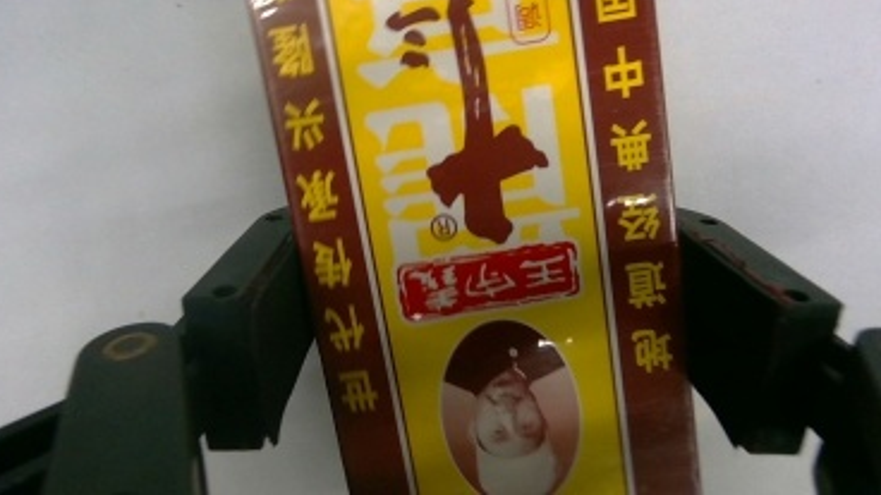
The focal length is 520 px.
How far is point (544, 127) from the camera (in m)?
0.07
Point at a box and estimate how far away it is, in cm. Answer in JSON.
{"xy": [458, 34], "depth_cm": 6.7}
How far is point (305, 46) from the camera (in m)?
0.07
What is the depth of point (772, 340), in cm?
6.3
